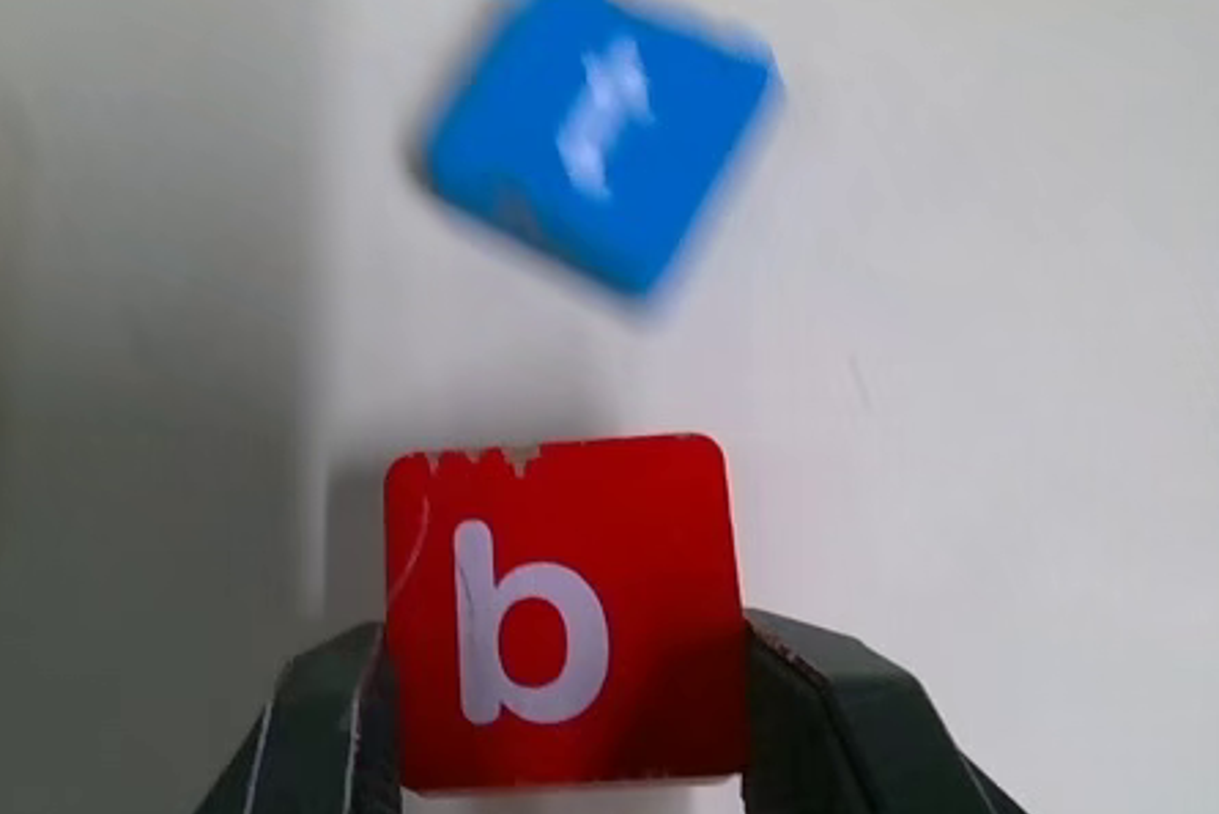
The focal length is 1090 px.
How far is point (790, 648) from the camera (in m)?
0.085
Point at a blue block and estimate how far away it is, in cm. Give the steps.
Position in the image: (595, 121)
Edge pixels: (476, 57), (717, 182)
Size in the image = √((717 - 476)² + (182 - 57)²) = 271 px
True size ≈ 3.2 cm
Distance from the camera = focal length · true size / size in the image = 1090 · 3.2 / 271 = 12.9 cm
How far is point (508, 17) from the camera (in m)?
0.128
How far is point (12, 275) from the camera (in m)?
0.125
